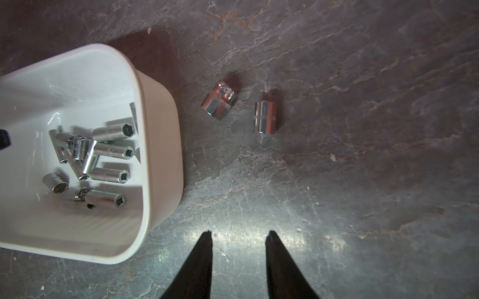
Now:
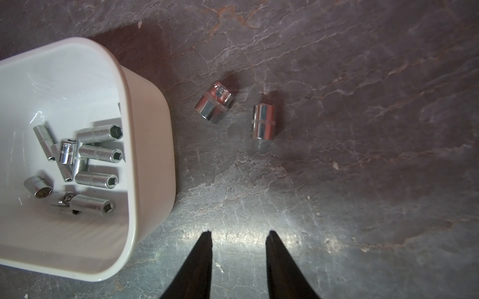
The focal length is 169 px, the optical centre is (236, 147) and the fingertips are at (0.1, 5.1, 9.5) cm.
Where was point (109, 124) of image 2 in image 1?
[121, 123]
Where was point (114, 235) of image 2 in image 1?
[127, 226]
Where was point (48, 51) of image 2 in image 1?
[69, 57]
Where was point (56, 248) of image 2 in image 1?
[73, 237]
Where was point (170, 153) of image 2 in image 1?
[178, 149]
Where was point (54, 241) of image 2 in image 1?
[71, 232]
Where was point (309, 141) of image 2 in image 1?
[308, 135]
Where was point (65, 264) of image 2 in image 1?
[83, 250]
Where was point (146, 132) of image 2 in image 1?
[157, 129]
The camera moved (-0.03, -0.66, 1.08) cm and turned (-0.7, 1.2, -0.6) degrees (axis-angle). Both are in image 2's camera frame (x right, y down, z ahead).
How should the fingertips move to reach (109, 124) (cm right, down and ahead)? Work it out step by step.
In image 1: (121, 123)
Lens distortion: small
Without the rotation = (121, 123) rotated by (0.7, -1.2, 0.6) degrees = (116, 119)
Disparity in x = 116 − 109 = 7 px, too small to triangulate
Depth by eye ≈ 18.2 cm
Right of the camera ≈ -13.8 cm
Down from the camera ≈ -2.3 cm
Offset = (right, down, depth) − fingertips = (-13.8, -2.3, 18.2) − (0.1, 5.1, 9.5) = (-13.9, -7.4, 8.7) cm
Between the fingers? no
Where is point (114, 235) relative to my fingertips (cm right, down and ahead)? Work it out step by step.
In image 1: (127, 226)
Lens distortion: small
Without the rotation = (127, 226) rotated by (0.7, -1.2, 0.6) degrees = (122, 223)
Disparity in y = 223 − 235 = -12 px
Pixels from centre = 223 − 147 = 76 px
Depth = (focal length × move down − pixels from centre × move ahead) ÷ disparity = (169 × (-0.66) − 76 × 1.08) ÷ (-12) = (-111.54 − 82.08) ÷ (-12) = -193.62 ÷ (-12) = 16.1 cm
Right of the camera ≈ -11.6 cm
Down from the camera ≈ 7.9 cm
Offset = (right, down, depth) − fingertips = (-11.6, 7.9, 16.1) − (0.1, 5.1, 9.5) = (-11.7, 2.8, 6.6) cm
Between the fingers? no
